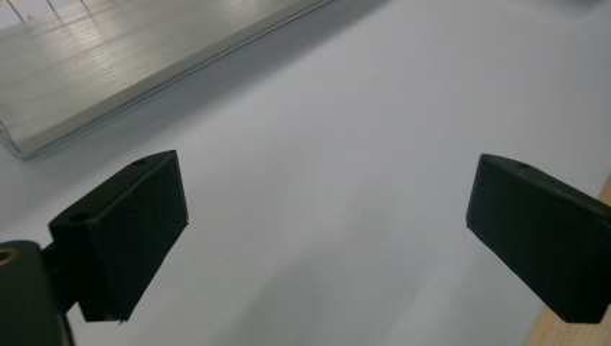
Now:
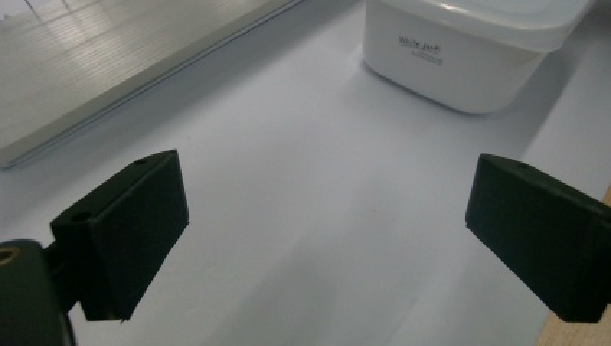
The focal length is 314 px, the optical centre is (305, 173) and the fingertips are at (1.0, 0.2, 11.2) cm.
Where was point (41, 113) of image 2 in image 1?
[62, 107]
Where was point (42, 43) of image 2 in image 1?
[63, 43]
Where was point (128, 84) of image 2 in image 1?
[147, 82]
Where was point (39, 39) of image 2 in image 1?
[60, 39]
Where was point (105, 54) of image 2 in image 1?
[125, 54]
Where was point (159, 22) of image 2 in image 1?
[176, 26]
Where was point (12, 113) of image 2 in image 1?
[35, 106]
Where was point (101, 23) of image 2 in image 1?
[120, 26]
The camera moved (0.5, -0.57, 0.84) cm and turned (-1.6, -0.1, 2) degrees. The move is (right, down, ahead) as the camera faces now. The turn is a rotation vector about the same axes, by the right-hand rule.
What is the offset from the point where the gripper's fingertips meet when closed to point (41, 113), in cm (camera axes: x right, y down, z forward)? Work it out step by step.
Same point in image 1: (62, 107)
Lens distortion: small
With the camera's turn undone = (62, 107) rotated by (1.6, 0.1, -2) degrees = (59, 106)
Disparity in x = 59 − 41 = 18 px
Pixels from centre = 59 − 305 = -246 px
Depth = (focal length × move right − pixels from centre × move ahead) ÷ disparity = (314 × 0.5 − (-246) × 0.84) ÷ 18 = (157 − (-206.64)) ÷ 18 = 363.64 ÷ 18 = 20.2 cm
Right of the camera ≈ -17.2 cm
Down from the camera ≈ -3.9 cm
From the fingertips = (right, down, depth) − fingertips = (-17.2, -3.9, 20.2) − (1.0, 0.2, 11.2) = (-18.2, -4.1, 9.0) cm
If I closed now, would that point be between the fingertips? no
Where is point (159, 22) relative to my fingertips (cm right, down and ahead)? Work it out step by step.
Same point in image 1: (176, 26)
Lens distortion: small
With the camera's turn undone = (176, 26) rotated by (1.6, 0.1, -2) degrees = (170, 20)
Disparity in x = 170 − 159 = 11 px
Pixels from centre = 170 − 305 = -135 px
Depth = (focal length × move right − pixels from centre × move ahead) ÷ disparity = (314 × 0.5 − (-135) × 0.84) ÷ 11 = (157 − (-113.4)) ÷ 11 = 270.4 ÷ 11 = 24.6 cm
Right of the camera ≈ -11.5 cm
Down from the camera ≈ -11.9 cm
From the fingertips = (right, down, depth) − fingertips = (-11.5, -11.9, 24.6) − (1.0, 0.2, 11.2) = (-12.5, -12.1, 13.4) cm
If I closed now, would that point be between the fingertips? no
